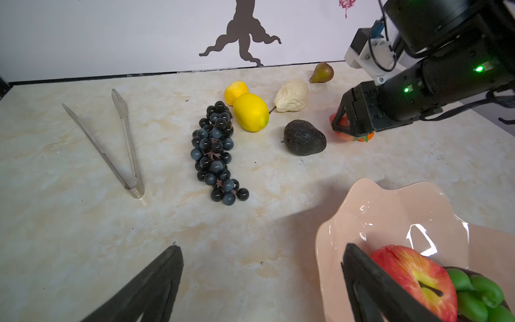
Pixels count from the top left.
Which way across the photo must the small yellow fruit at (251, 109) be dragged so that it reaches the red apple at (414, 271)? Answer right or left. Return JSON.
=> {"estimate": "right"}
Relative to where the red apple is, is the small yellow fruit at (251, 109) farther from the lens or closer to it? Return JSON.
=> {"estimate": "farther"}
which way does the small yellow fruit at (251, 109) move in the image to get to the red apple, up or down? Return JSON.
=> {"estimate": "down"}
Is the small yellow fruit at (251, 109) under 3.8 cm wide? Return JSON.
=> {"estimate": false}
